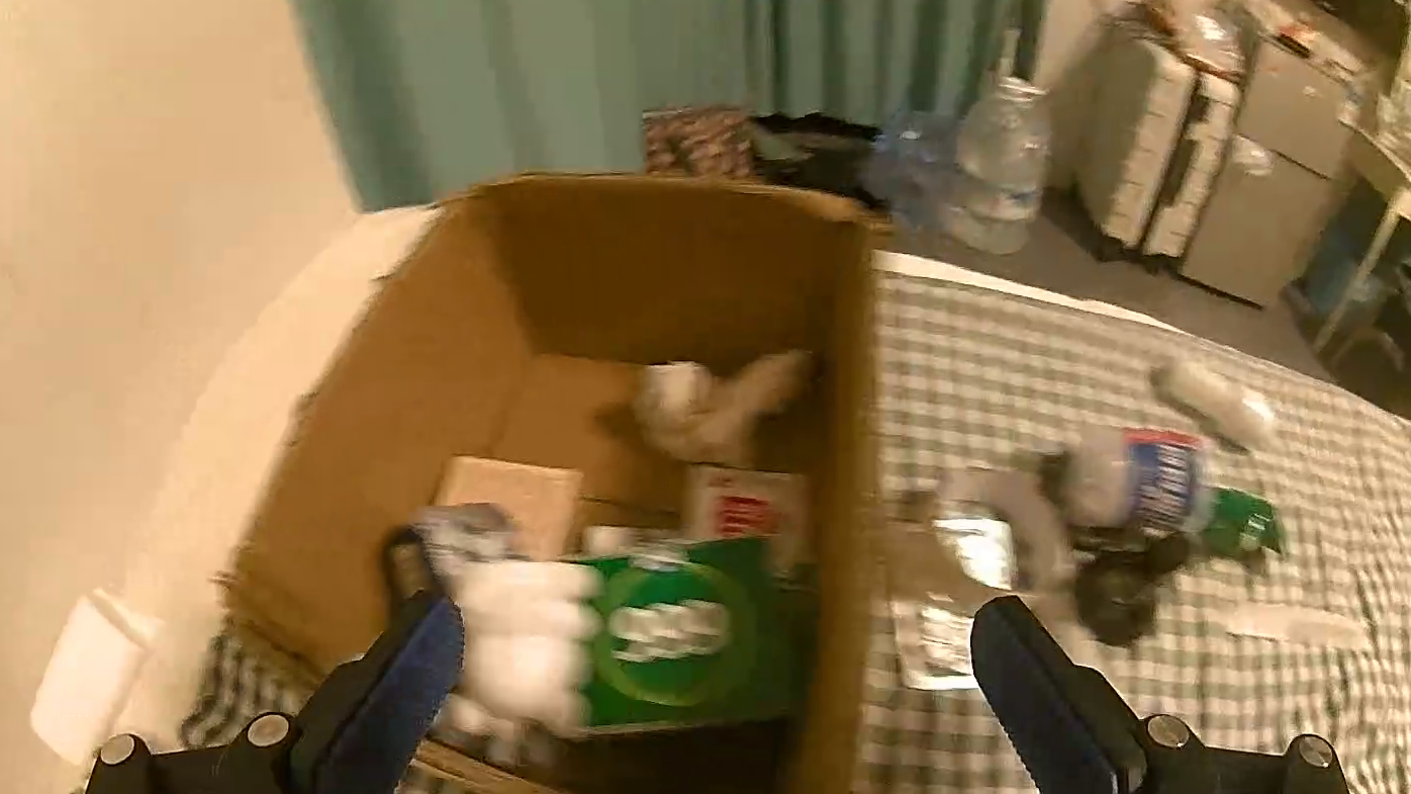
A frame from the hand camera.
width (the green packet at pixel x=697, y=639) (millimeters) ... 80
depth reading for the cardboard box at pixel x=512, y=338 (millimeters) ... 376
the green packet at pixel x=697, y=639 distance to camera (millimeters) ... 219
